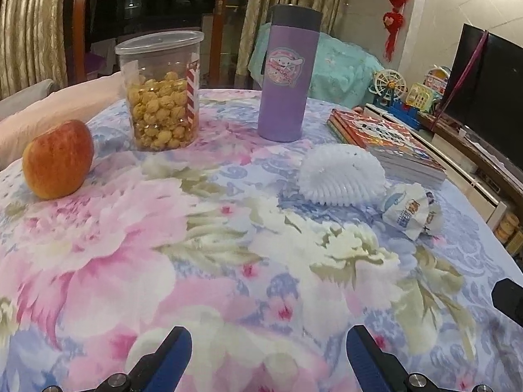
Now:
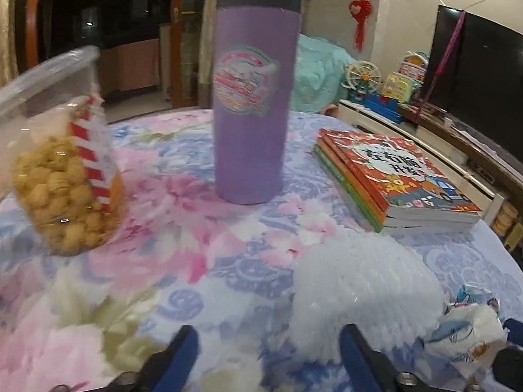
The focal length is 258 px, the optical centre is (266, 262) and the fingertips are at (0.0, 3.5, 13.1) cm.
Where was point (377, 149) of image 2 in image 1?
[372, 125]
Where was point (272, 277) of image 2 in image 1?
[288, 169]
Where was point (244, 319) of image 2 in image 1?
[270, 183]
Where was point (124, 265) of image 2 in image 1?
[198, 154]
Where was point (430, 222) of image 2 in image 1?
[399, 167]
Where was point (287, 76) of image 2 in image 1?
[309, 68]
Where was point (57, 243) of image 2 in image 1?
[149, 142]
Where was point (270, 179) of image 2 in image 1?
[293, 130]
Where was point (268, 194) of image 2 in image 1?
[291, 138]
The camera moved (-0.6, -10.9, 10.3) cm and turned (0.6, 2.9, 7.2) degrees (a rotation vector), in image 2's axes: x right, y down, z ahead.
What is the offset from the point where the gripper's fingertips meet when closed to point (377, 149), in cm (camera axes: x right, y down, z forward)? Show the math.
Match in image 1: (372, 125)
Lens distortion: too large to triangulate
Estimated depth ≈ 26.9 cm
Right of the camera ≈ 13.4 cm
Down from the camera ≈ -13.7 cm
Offset = (right, down, depth) - fingertips = (13.4, -13.7, 26.9) - (0.0, 3.5, 13.1) = (13.4, -17.2, 13.8) cm
Between the fingers? no
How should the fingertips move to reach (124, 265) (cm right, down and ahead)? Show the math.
Match in image 1: (198, 154)
Lens distortion: too large to triangulate
Estimated depth ≈ 16.2 cm
Right of the camera ≈ -10.0 cm
Down from the camera ≈ 0.2 cm
Offset = (right, down, depth) - fingertips = (-10.0, 0.2, 16.2) - (0.0, 3.5, 13.1) = (-10.0, -3.3, 3.1) cm
Between the fingers? no
